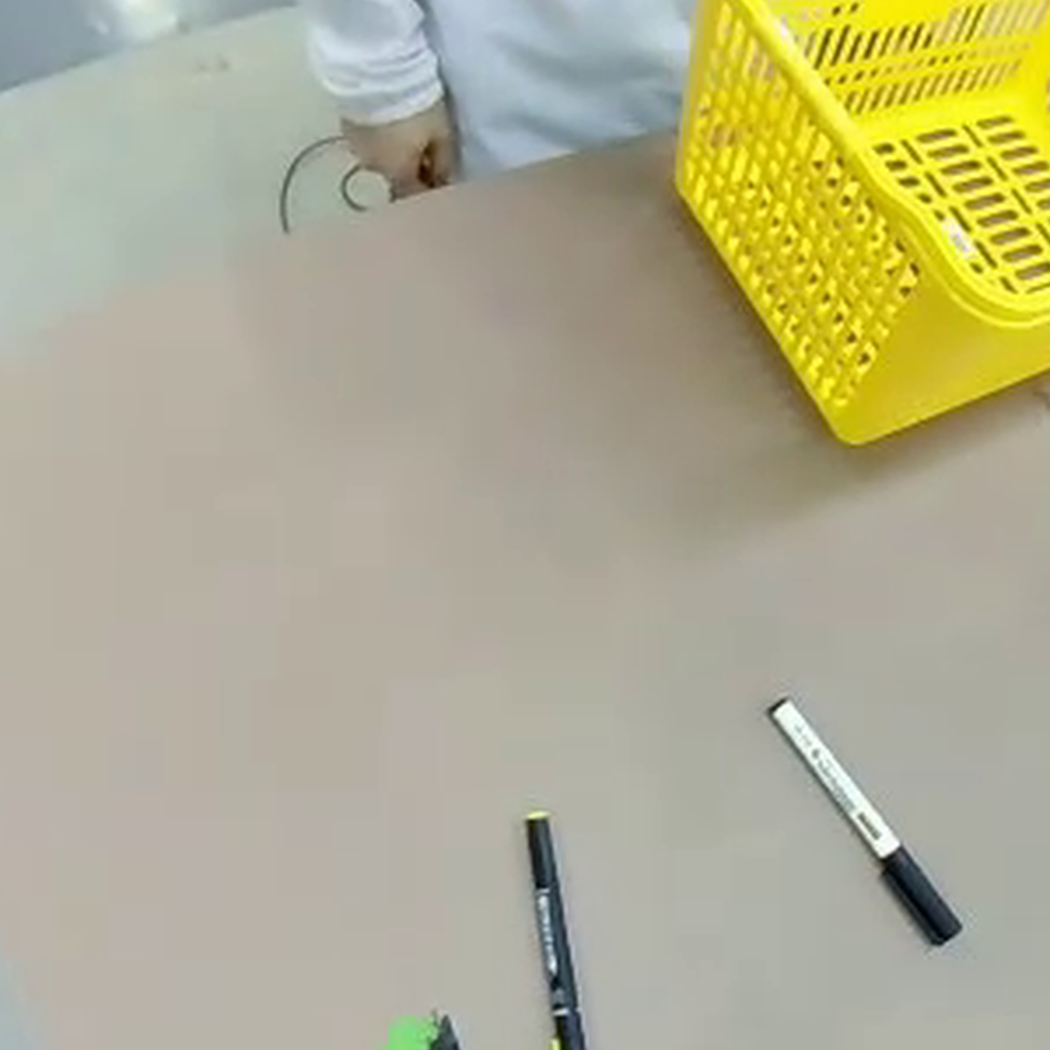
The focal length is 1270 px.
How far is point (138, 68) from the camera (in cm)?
163.1
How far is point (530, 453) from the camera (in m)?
0.602
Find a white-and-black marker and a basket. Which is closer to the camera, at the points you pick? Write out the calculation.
White-and-black marker: pixel (901, 869), depth ≈ 57.6 cm
Basket: pixel (1009, 113), depth ≈ 77.9 cm
Compare the depths: 57.6 < 77.9
Closer: white-and-black marker
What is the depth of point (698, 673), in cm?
59.0
